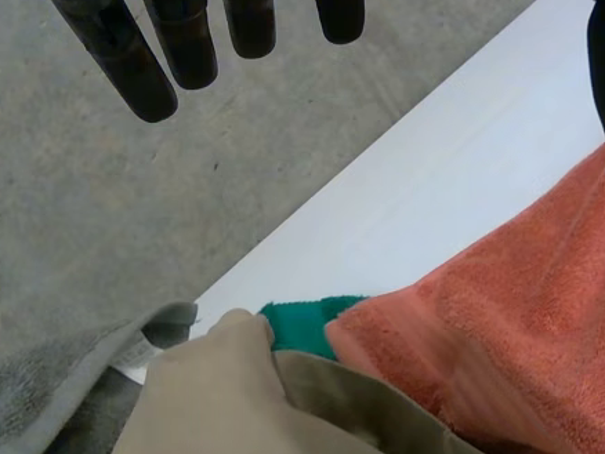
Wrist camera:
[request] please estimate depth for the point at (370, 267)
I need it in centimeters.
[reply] 43.8 centimeters or so.
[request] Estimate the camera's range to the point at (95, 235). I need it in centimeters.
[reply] Roughly 60.0 centimeters from the viewpoint.
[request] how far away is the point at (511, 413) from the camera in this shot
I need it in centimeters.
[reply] That's 21.9 centimeters.
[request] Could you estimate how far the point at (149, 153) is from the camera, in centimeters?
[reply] I'd estimate 59.5 centimeters.
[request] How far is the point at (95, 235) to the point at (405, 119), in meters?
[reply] ~0.374 meters
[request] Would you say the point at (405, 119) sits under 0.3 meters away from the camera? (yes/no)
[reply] No.
